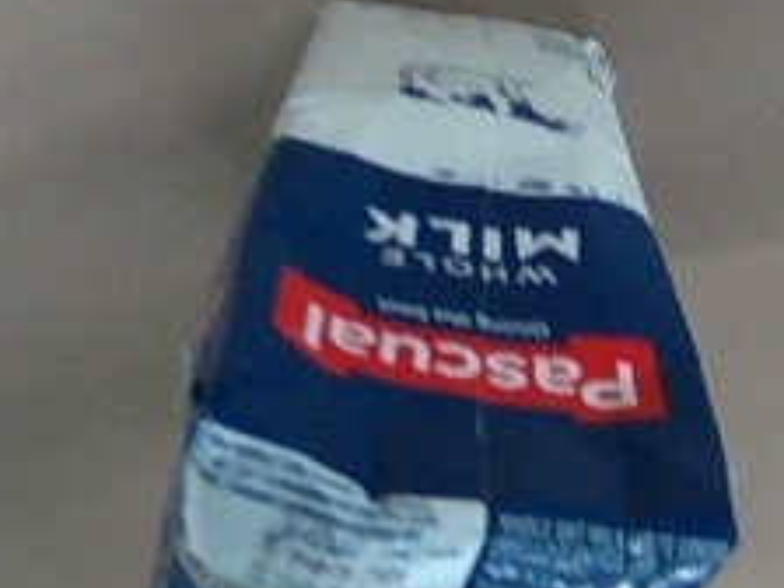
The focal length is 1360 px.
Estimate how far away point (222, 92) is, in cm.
35.7
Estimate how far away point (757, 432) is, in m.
0.398
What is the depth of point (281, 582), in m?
0.162
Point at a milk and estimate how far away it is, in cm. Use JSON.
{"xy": [449, 407], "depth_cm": 18.3}
